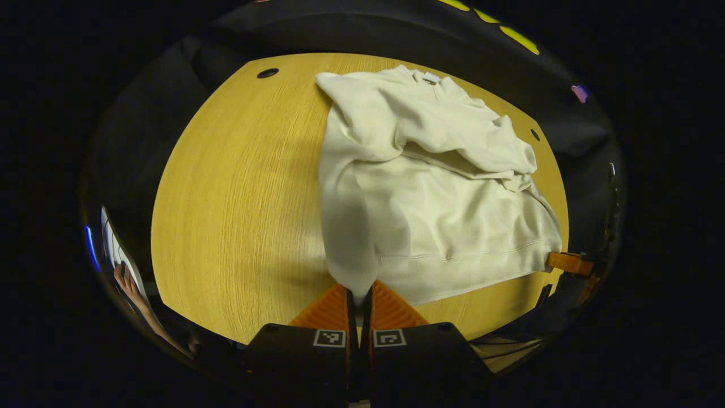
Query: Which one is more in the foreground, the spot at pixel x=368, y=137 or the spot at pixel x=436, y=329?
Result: spot at pixel x=436, y=329
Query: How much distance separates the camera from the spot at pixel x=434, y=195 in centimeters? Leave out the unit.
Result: 19.2
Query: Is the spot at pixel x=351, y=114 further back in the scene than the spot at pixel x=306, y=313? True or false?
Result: True
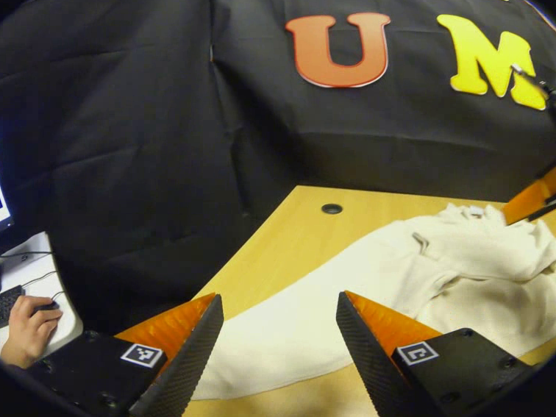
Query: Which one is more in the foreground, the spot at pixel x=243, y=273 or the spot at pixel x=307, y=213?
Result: spot at pixel x=243, y=273
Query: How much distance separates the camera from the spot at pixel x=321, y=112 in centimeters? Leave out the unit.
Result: 60.0
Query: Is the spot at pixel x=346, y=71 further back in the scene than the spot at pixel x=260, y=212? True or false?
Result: False
